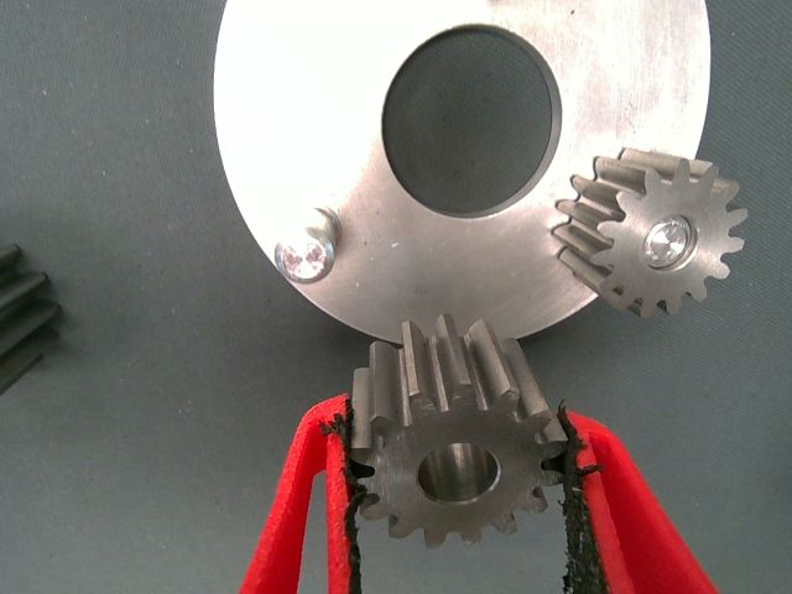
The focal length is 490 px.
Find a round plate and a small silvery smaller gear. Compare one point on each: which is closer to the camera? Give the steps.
Round plate: at (306, 68), depth ≈ 12.6 cm
Small silvery smaller gear: at (458, 432), depth ≈ 8.4 cm
Compare the depths: 8.4 < 12.6
Closer to the camera: small silvery smaller gear
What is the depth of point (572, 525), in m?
0.08
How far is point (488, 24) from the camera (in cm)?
12.7
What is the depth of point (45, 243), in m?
0.14
